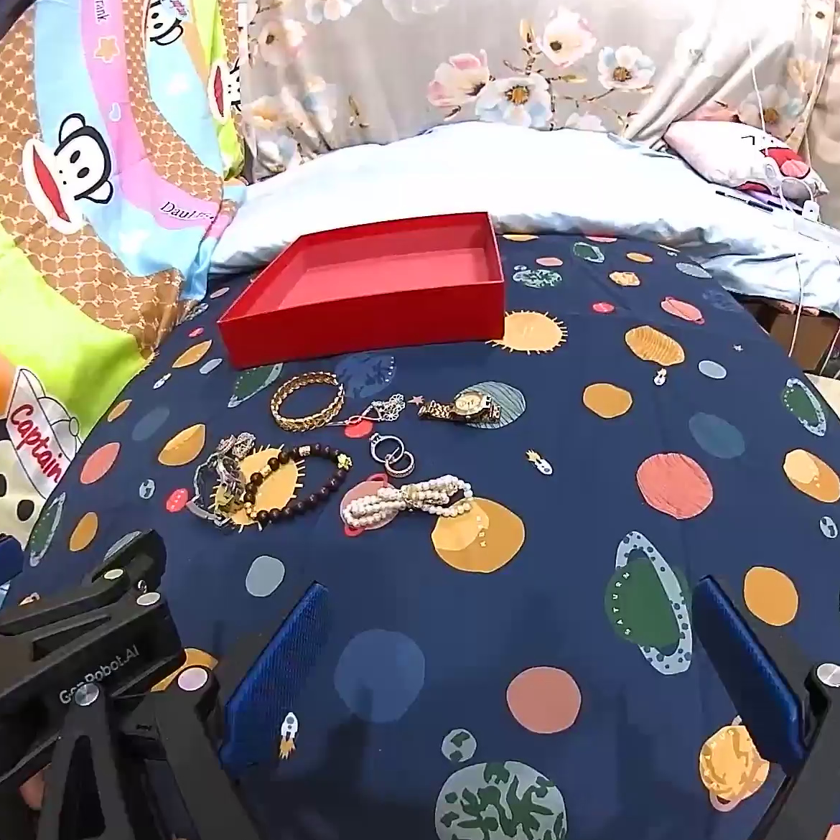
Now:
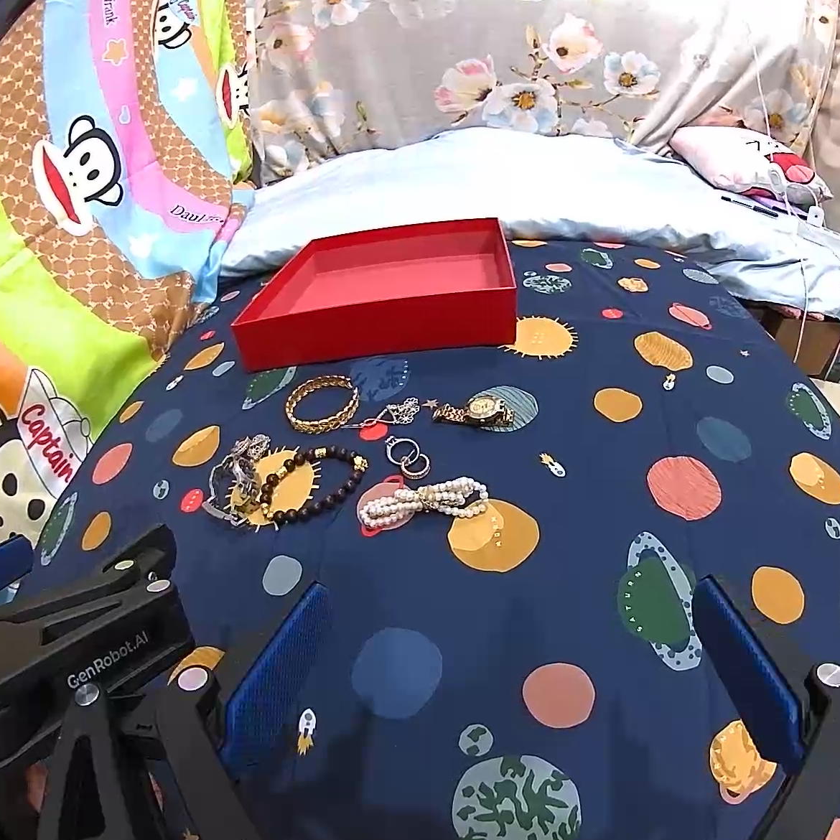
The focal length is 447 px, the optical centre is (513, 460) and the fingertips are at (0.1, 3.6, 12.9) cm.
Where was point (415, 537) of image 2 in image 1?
[399, 536]
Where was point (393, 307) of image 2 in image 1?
[381, 302]
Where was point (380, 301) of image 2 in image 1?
[368, 296]
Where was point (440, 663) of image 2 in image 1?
[423, 666]
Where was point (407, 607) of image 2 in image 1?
[393, 608]
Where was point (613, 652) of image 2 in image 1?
[601, 655]
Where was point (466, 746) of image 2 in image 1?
[449, 751]
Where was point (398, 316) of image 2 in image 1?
[386, 311]
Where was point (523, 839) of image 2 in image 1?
out of view
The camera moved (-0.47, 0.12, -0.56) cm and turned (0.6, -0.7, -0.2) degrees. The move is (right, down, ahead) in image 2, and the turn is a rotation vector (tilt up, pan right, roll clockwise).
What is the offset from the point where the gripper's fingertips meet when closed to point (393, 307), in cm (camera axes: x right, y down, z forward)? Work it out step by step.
Same point in image 1: (381, 302)
Lens distortion: small
Without the rotation = (381, 302) rotated by (-0.6, 0.7, 0.2) degrees = (388, 307)
Parallax in x = 388 - 393 = -5 px, too small to triangulate
Depth ≈ 31.7 cm
Right of the camera ≈ -9.1 cm
Down from the camera ≈ -11.6 cm
From the fingertips = (right, down, depth) - fingertips = (-9.1, -11.6, 31.7) - (0.1, 3.6, 12.9) = (-9.2, -15.2, 18.8) cm
Would closing now pinch that exact spot? no
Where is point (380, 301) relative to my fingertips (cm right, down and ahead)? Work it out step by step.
Same point in image 1: (368, 296)
Lens distortion: too large to triangulate
Depth ≈ 31.2 cm
Right of the camera ≈ -10.0 cm
Down from the camera ≈ -12.0 cm
From the fingertips = (right, down, depth) - fingertips = (-10.0, -12.0, 31.2) - (0.1, 3.6, 12.9) = (-10.1, -15.6, 18.3) cm
Would closing now pinch that exact spot? no
